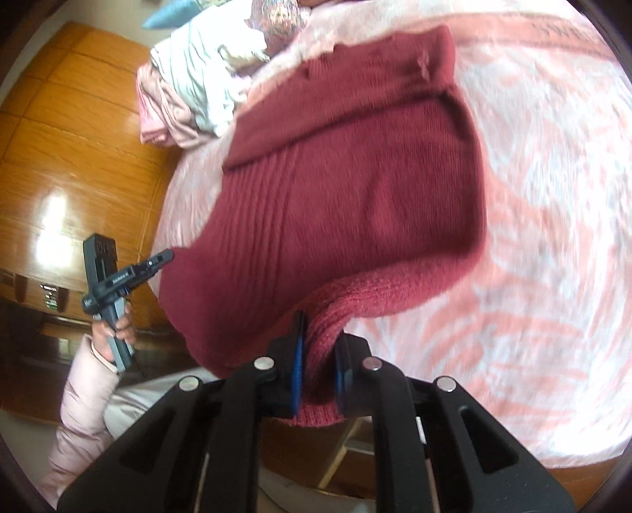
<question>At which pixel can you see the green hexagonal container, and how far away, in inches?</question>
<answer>I don't see any green hexagonal container in this image.</answer>
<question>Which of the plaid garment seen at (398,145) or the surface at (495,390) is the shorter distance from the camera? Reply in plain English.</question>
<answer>I can't see the plaid garment here.</answer>
<question>By how much does the camera's distance to the surface at (328,148) exceed its distance to the surface at (366,414)? Reply in plain English.</question>
<answer>Subtracting the depth of the surface at (366,414) from that of the surface at (328,148) gives 9.5 inches.</answer>
<question>Locate the dark red knit sweater and estimate the distance from the camera (inches).</question>
<answer>(356,178), 10.7 inches</answer>
